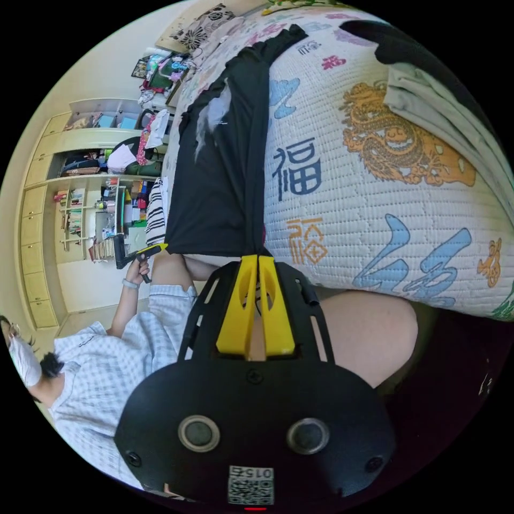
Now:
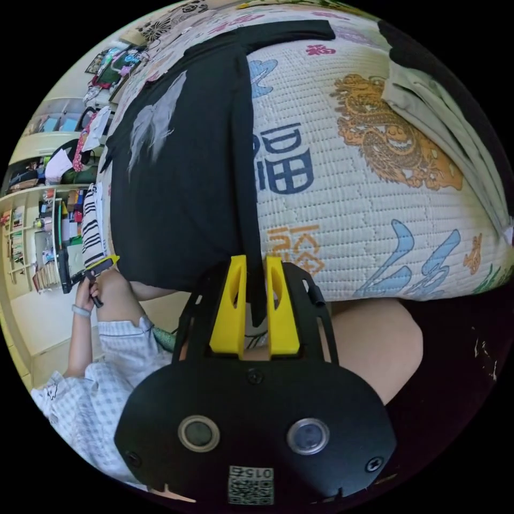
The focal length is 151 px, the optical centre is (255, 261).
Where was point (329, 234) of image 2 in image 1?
[330, 225]
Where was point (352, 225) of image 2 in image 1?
[348, 218]
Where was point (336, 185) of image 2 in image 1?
[337, 186]
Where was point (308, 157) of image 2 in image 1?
[318, 165]
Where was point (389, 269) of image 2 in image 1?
[384, 260]
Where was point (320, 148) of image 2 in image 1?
[328, 157]
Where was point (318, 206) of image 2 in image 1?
[322, 203]
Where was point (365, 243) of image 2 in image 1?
[360, 234]
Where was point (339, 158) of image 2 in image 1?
[342, 164]
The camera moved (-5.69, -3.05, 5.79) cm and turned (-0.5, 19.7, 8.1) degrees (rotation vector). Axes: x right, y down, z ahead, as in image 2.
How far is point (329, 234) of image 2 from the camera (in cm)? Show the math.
In image 1: (330, 225)
Lens distortion: too large to triangulate
Depth by eye ≈ 15.5 cm
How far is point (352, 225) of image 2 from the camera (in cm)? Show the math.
In image 1: (348, 218)
Lens distortion: too large to triangulate
Depth by eye ≈ 14.2 cm
